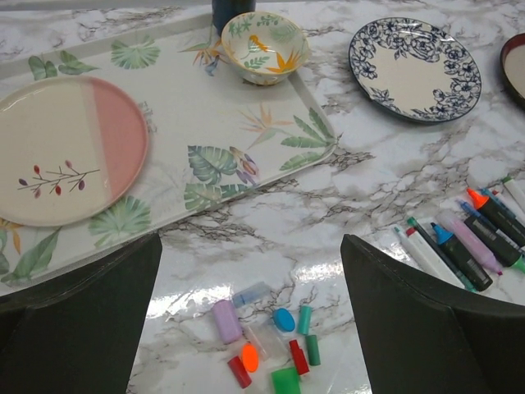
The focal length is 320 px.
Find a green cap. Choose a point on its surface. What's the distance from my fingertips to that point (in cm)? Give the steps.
Where the fingertips would meet: pixel (250, 241), depth ≈ 14.9 cm
Green cap: pixel (312, 348), depth ≈ 34.6 cm
Ahead = object depth − fingertip depth = 34.6 − 14.9 = 19.7 cm
Right of the fingertips ≈ 5.9 cm
Down from the fingertips ≈ 14.1 cm
Total distance = √(ahead² + right² + down²) = √(19.7² + 5.9² + 14.1²) = 24.9 cm
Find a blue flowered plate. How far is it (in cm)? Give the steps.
Location: (413, 69)
Edges: (351, 42), (478, 97)
Size in the image = √((478 − 351)² + (97 − 42)²) = 138 px
True size ≈ 21.6 cm
Depth = focal length × true size ÷ size in the image = 320 × 21.6 ÷ 138 = 50.1 cm
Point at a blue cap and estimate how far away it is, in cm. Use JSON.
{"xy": [444, 235], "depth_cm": 40.6}
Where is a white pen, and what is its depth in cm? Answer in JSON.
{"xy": [413, 242], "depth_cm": 41.1}
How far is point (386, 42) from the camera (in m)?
0.538
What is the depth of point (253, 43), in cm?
48.5
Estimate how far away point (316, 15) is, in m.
0.561
